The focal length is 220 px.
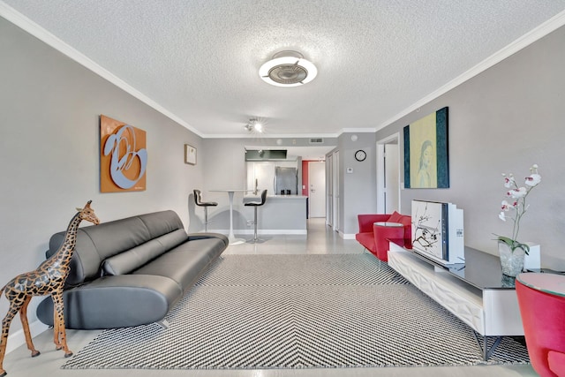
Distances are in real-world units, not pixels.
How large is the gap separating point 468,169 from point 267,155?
4604mm

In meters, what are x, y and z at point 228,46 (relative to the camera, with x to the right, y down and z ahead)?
(-0.50, -1.30, 2.04)

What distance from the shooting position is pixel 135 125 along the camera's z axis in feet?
9.85

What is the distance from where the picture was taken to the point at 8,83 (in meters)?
1.60

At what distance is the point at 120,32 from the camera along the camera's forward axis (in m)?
1.83

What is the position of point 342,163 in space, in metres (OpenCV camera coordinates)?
(1.39, -0.58, 5.23)

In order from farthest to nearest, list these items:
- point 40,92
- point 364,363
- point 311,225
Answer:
point 311,225 → point 40,92 → point 364,363

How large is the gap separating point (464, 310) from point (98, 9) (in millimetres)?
3422

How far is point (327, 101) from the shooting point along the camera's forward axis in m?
3.45

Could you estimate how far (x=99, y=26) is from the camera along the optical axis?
175cm

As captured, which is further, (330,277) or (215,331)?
(330,277)

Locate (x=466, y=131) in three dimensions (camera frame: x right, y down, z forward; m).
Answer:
(2.15, -0.67, 2.61)

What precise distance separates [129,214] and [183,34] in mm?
2222

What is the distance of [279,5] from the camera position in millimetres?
1580

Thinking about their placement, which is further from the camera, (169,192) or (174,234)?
(169,192)

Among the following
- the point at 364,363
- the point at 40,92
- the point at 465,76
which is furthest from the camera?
the point at 465,76

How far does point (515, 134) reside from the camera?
80.3 inches

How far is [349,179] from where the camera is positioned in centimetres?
509

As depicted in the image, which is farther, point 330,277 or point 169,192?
point 169,192

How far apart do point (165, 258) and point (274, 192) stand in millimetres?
4688

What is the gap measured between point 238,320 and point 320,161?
7444 mm

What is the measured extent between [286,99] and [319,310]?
278 cm

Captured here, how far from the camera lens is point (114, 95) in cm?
262
